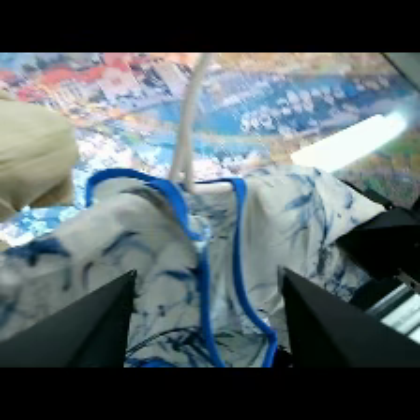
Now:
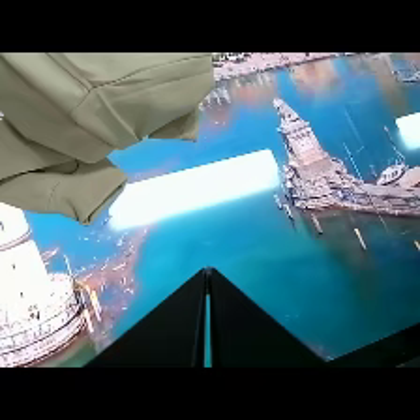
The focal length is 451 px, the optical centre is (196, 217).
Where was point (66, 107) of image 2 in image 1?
out of view
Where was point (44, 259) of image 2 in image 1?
out of view
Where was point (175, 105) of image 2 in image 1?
[47, 177]
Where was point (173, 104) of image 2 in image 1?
[45, 176]
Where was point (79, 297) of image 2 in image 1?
out of view
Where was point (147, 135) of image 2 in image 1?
[26, 207]
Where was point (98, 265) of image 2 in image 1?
out of view
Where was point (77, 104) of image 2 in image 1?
out of view
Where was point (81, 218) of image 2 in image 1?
out of view
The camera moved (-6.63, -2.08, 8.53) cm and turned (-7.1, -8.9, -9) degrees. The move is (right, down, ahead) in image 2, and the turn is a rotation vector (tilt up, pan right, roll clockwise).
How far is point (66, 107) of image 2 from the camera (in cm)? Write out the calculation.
In image 1: out of view, so can't triangulate
Depth by eye ≈ 49.1 cm
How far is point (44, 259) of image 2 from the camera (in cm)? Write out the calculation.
In image 1: out of view, so can't triangulate
Depth by eye ≈ 51.3 cm
